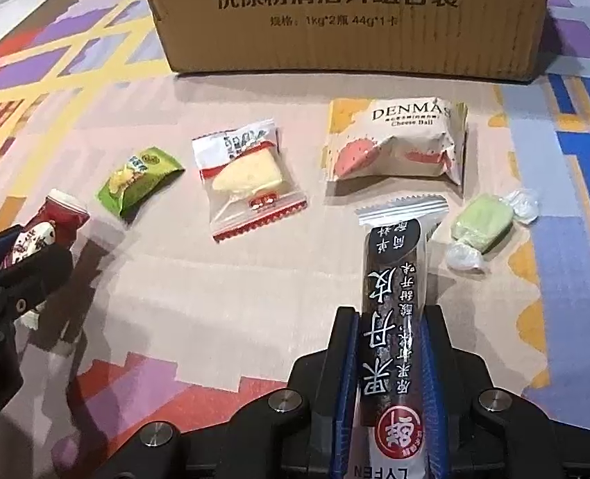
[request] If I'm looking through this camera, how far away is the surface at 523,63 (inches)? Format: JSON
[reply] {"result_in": 7.8}
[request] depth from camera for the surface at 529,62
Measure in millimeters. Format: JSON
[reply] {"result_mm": 198}
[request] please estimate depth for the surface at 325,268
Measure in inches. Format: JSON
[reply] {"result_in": 6.7}
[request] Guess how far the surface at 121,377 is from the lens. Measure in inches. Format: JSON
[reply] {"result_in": 6.3}
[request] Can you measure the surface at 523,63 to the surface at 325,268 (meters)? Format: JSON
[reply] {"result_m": 0.159}
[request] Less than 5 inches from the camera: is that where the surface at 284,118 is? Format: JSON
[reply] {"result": false}
